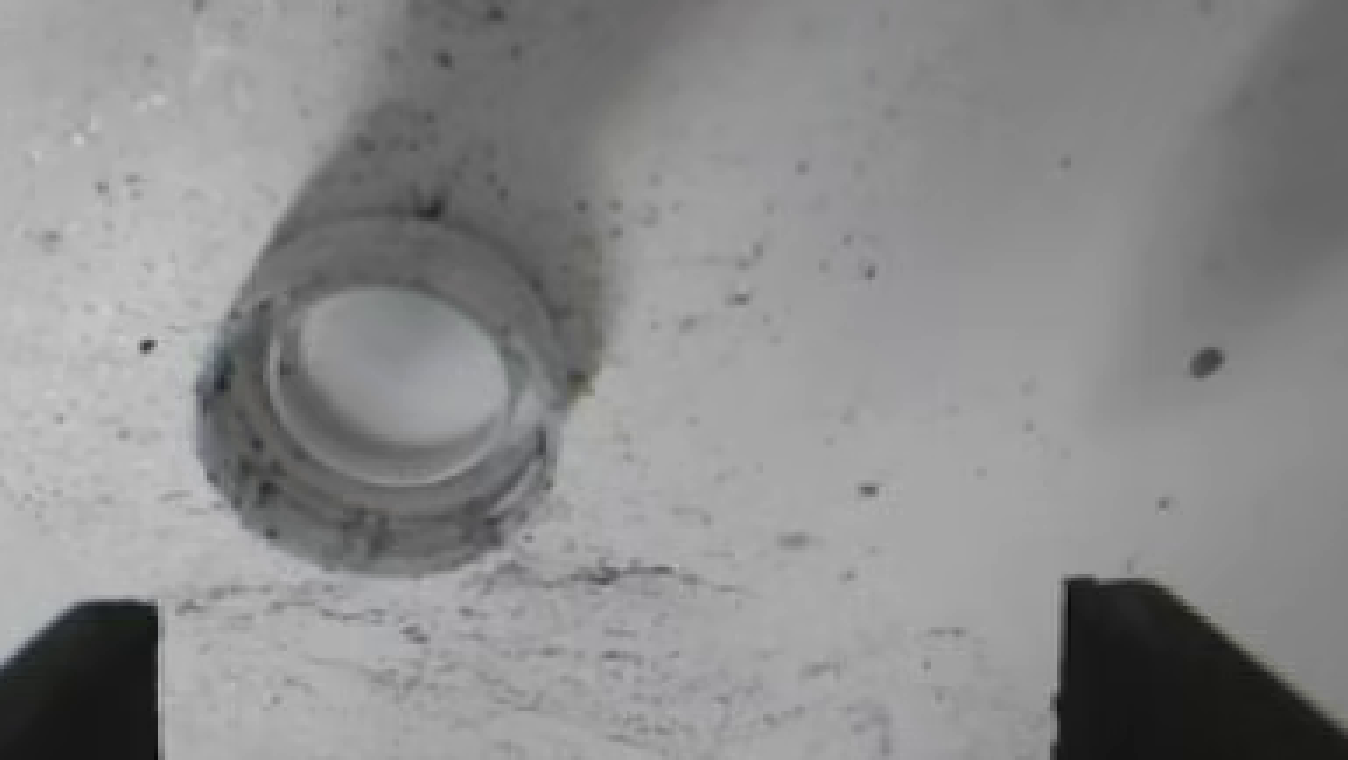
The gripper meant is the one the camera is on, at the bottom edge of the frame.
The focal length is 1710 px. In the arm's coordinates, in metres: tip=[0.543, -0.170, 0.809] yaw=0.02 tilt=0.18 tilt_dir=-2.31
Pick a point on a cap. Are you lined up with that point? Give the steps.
Cap: pixel (386, 397)
Going straight down, the gripper lands at: (654, 459)
Error right in the picture ≈ -0.024 m
Error up in the picture ≈ 0.005 m
Picture right, in the arm's axes = (cos(yaw), sin(yaw)) = (cos(0.02), sin(0.02)) = (1.000, 0.020)
Picture up, in the arm's axes = (-sin(yaw), cos(yaw)) = (-0.020, 1.000)
Move = error right * picture right + error up * picture up = -0.024 * (1.000, 0.020) + 0.005 * (-0.020, 1.000) = (-0.024, 0.005) m
Goal = tip + move = (0.543, -0.170) + (-0.024, 0.005) = (0.519, -0.165) m
Length of the move = sqrt((-0.024)^2 + 0.005^2) = 0.025 m
Lined up (within 0.02 m)? 0.025 >= 0.02, so no
